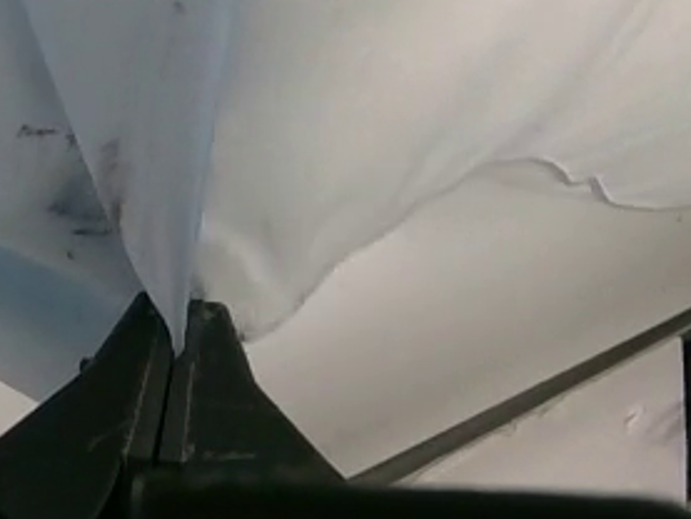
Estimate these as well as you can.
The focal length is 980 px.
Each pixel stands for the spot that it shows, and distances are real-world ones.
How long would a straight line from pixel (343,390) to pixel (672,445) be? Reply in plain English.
Straight line: 24.7 cm.
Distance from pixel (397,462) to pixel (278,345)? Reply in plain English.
It's about 10.5 cm.
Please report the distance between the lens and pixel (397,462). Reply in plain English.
It's 52.1 cm away.
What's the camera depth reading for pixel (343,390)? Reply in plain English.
Pixel (343,390) sits about 49.0 cm away.
